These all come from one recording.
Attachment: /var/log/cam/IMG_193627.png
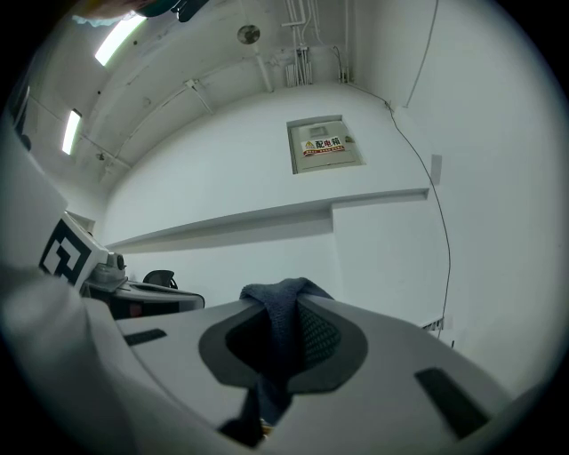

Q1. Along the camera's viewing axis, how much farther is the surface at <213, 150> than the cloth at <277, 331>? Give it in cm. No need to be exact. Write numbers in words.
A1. ninety-four centimetres

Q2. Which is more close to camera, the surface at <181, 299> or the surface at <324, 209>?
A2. the surface at <181, 299>

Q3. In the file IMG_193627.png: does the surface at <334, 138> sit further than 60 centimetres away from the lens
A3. yes

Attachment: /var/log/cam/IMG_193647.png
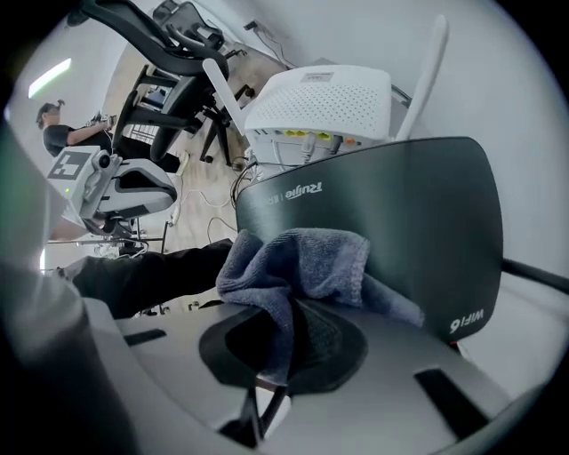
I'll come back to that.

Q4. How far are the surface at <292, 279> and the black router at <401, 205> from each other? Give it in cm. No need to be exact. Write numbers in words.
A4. ten centimetres

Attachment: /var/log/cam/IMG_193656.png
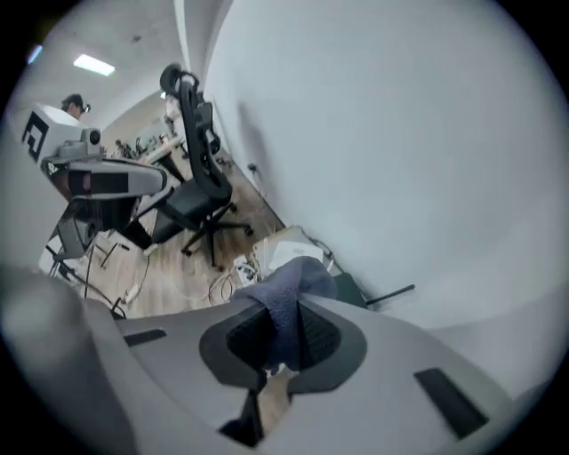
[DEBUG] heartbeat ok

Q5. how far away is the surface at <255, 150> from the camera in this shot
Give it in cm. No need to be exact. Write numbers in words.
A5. seventy-nine centimetres

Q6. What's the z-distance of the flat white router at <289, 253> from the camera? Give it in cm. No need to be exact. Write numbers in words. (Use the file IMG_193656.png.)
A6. forty-eight centimetres

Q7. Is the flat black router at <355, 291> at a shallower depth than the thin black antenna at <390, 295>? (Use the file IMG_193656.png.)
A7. no

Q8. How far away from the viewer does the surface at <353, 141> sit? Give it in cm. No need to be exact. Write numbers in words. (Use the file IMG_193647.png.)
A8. eleven centimetres

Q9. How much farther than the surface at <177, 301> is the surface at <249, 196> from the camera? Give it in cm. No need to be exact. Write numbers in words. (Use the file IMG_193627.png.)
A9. sixty-nine centimetres

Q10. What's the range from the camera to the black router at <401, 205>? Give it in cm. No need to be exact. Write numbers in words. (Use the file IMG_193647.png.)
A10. eight centimetres

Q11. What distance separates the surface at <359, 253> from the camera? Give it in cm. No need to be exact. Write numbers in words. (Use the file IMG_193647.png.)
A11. nine centimetres

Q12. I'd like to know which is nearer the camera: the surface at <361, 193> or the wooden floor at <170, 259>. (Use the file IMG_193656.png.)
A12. the surface at <361, 193>

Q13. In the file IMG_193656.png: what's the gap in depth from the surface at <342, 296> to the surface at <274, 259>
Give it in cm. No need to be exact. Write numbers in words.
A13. eleven centimetres

